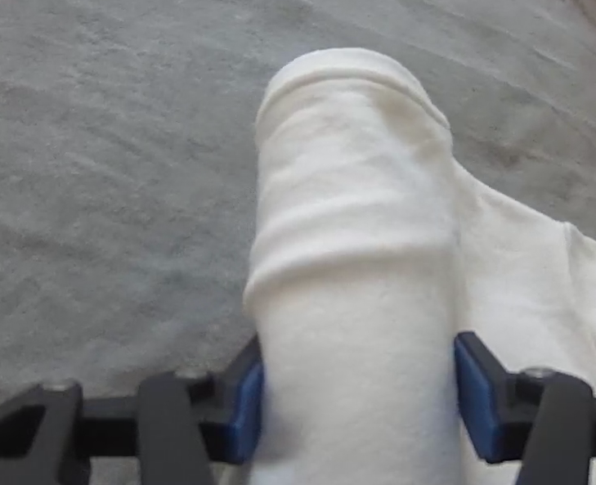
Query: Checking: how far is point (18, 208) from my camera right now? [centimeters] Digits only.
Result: 20.7
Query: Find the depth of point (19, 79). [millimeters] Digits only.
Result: 229
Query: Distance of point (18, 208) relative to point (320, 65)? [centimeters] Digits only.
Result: 12.2
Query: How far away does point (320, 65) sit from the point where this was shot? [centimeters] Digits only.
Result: 17.1
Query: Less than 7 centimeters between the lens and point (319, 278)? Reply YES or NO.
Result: NO
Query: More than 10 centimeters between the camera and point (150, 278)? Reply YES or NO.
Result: YES
